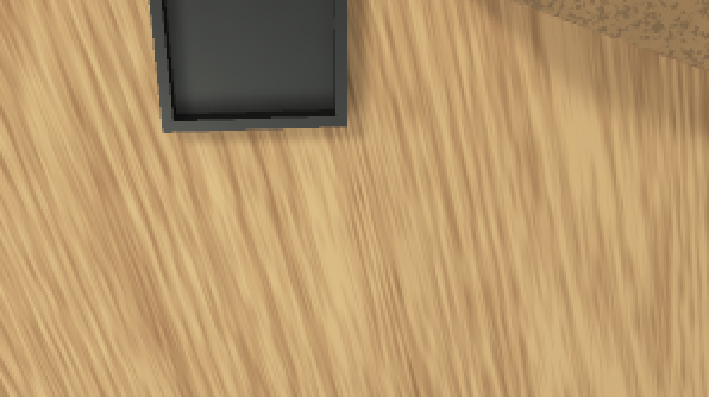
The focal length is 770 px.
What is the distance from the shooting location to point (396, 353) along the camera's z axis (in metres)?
0.45

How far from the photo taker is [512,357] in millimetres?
457

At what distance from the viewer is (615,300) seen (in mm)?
445

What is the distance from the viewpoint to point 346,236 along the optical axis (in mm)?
416

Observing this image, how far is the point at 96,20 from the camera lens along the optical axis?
1.169ft

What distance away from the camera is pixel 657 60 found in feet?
1.27
